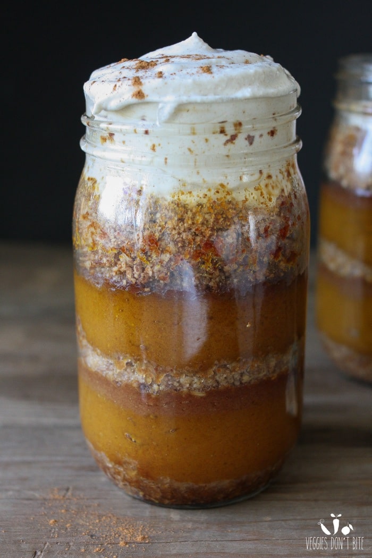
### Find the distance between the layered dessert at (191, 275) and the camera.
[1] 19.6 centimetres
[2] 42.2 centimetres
[2] 42.2 centimetres

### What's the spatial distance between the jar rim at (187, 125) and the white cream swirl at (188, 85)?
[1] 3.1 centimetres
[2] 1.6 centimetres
[2] 1.6 centimetres

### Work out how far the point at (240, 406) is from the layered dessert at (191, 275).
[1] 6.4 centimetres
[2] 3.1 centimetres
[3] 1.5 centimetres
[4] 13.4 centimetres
[1] 6.4 centimetres

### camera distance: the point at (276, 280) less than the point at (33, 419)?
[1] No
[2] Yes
[2] Yes

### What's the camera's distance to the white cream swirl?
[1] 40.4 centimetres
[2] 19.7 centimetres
[1] 40.4 centimetres

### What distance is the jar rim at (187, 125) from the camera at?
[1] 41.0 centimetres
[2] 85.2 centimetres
[1] 41.0 centimetres

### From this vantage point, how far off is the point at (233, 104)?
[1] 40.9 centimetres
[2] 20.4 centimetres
[1] 40.9 centimetres

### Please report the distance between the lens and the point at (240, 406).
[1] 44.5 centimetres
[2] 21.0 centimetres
[1] 44.5 centimetres

